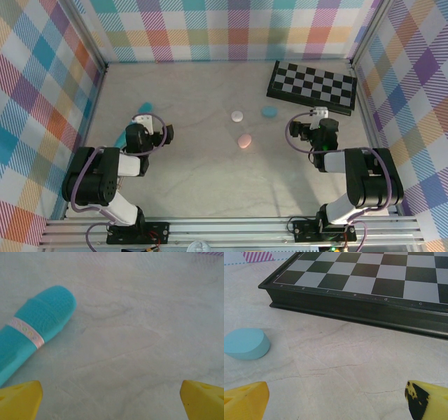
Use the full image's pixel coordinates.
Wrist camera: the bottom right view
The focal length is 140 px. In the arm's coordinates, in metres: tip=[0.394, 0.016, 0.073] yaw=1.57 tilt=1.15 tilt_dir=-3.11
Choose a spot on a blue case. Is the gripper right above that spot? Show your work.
Blue case: pixel (245, 343)
Where the gripper would land: (341, 408)
Gap right in the picture: about -0.118 m
Gap up in the picture: about 0.072 m
Picture right, in the arm's axes = (cos(yaw), sin(yaw)) = (cos(1.57), sin(1.57)) = (0.001, 1.000)
Picture up, in the arm's axes = (-sin(yaw), cos(yaw)) = (-1.000, 0.001)
Move = gap right * picture right + gap up * picture up = -0.118 * (0.001, 1.000) + 0.072 * (-1.000, 0.001) = (-0.072, -0.118) m
Goal = tip + move = (0.394, 0.016) + (-0.072, -0.118) = (0.322, -0.102) m
Distance to move = sqrt((-0.072)^2 + (-0.118)^2) = 0.138 m
Lined up (within 0.02 m)? 0.138 >= 0.02, so no
